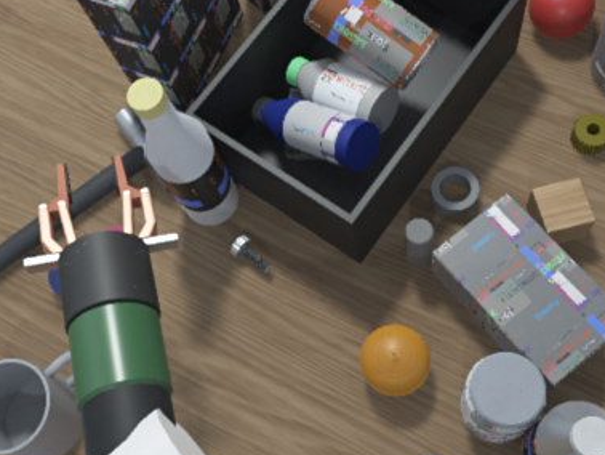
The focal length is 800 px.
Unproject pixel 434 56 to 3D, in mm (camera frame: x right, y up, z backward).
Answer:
(147, 191, -894)

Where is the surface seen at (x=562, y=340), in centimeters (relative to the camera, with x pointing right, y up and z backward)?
(23.0, -10.0, -71.2)

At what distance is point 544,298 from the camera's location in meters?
0.726

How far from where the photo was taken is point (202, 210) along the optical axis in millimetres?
822

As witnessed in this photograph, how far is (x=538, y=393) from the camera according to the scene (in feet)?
2.141

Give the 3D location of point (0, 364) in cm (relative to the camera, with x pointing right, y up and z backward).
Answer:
(-28.1, -12.7, -75.0)

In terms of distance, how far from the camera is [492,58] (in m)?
0.812

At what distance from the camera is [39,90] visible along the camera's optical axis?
37.49 inches

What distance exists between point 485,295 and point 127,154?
16.24 inches

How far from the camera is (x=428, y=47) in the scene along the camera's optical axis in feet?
2.472

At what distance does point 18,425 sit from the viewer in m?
0.811

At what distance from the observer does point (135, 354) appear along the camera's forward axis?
560mm

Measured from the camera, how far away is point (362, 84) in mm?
792

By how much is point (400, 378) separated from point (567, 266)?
0.602 ft
